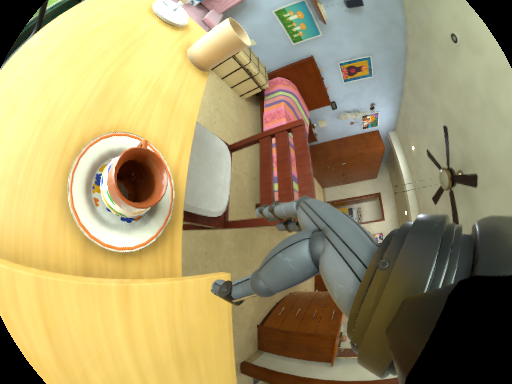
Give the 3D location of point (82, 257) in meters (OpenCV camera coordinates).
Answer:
(-0.226, 0.085, 0.128)

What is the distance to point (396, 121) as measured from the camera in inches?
123.91

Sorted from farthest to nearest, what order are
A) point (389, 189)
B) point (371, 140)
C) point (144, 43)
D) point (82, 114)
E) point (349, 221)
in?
1. point (389, 189)
2. point (371, 140)
3. point (144, 43)
4. point (82, 114)
5. point (349, 221)

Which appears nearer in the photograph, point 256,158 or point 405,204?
point 256,158

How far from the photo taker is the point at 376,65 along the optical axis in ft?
6.15

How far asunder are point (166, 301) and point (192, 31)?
69.3 centimetres

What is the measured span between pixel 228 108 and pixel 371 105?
3.16m

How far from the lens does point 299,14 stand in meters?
1.33

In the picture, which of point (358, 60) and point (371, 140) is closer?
point (358, 60)

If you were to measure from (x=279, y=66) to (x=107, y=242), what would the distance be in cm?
304.9

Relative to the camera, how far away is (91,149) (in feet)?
0.49

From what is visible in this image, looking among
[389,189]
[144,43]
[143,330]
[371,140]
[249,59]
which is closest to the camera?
[143,330]

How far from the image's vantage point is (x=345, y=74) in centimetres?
223.6

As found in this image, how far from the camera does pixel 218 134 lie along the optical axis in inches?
65.65

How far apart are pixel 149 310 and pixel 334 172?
18.453ft

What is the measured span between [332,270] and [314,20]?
2.79 m

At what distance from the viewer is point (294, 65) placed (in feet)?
7.03

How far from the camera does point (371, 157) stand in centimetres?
397.4

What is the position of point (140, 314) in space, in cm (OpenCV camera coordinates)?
(-11.2, 11.9, 10.9)

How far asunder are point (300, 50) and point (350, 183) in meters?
5.52

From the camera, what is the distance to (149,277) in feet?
0.69

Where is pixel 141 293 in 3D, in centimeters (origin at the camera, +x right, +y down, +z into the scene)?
(-11.1, 9.8, 11.9)

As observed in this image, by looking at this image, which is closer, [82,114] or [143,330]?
[143,330]
